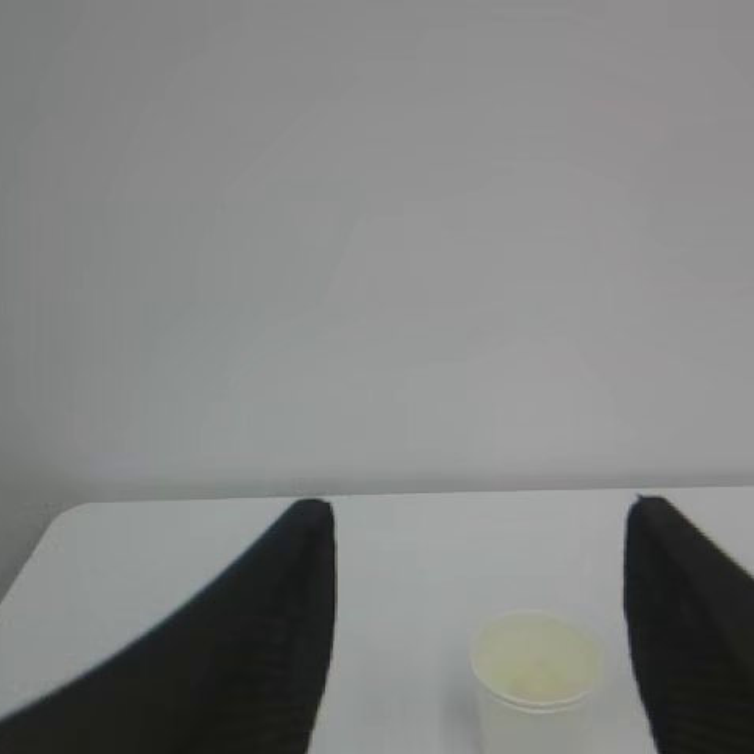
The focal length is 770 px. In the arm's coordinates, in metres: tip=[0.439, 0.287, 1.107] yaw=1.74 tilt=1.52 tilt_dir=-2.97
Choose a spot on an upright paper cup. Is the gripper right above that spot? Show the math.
Upright paper cup: pixel (538, 680)
Going straight down, the gripper lands: below the image
Offset right in the image ≈ 0.063 m
Offset up in the image ≈ 0.254 m
Image right, in the arm's axes = (cos(yaw), sin(yaw)) = (cos(1.74), sin(1.74)) = (-0.168, 0.986)
Image up, in the arm's axes = (-sin(yaw), cos(yaw)) = (-0.986, -0.168)
Move = offset right · image right + offset up · image up = 0.063 · (-0.168, 0.986) + 0.254 · (-0.986, -0.168) = (-0.261, 0.019) m
New position = tip + move = (0.439, 0.287) + (-0.261, 0.019) = (0.178, 0.306) m
Length of the move = √((-0.261)² + 0.019²) = 0.262 m
Lined up (within 0.02 m)? 0.262 ≥ 0.02, so no
